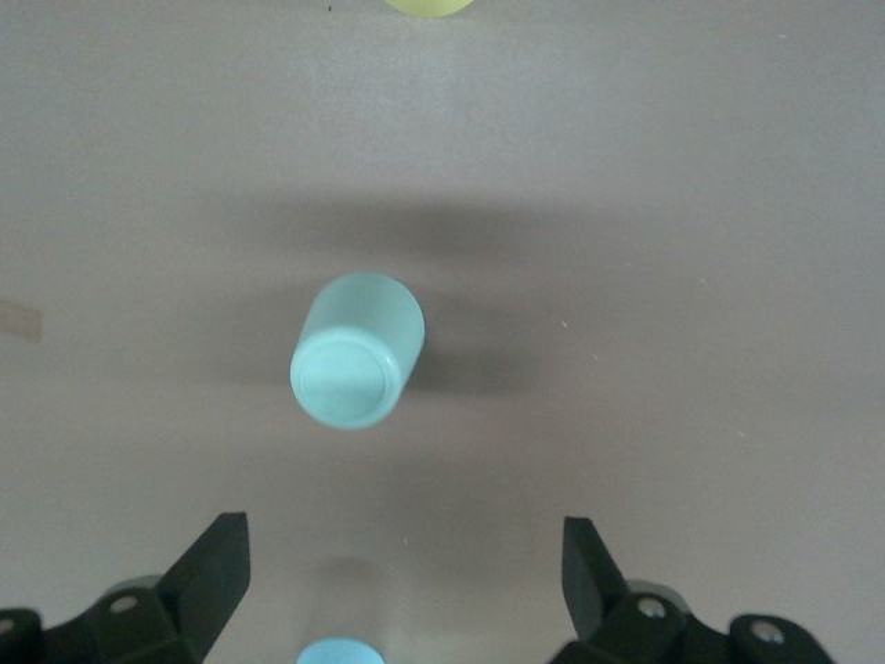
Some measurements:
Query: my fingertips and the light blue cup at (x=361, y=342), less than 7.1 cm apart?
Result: No
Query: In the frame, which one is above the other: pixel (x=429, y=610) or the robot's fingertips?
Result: The robot's fingertips
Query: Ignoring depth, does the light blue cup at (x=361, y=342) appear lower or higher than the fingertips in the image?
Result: Higher
